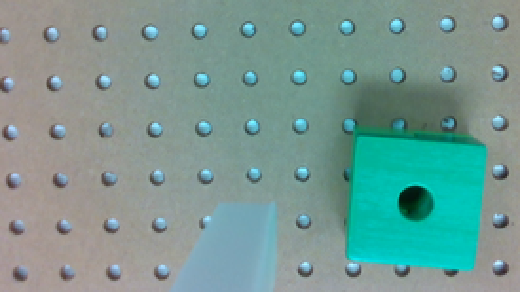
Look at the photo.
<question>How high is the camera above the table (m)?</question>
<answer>Approximately 0.296 m</answer>
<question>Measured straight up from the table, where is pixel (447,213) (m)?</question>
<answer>Approximately 0.031 m</answer>
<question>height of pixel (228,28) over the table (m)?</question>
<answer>Approximately 0.000 m</answer>
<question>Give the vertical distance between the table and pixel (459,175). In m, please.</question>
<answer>Approximately 0.031 m</answer>
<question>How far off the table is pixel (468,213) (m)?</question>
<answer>Approximately 0.031 m</answer>
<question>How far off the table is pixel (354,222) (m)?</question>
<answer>Approximately 0.031 m</answer>
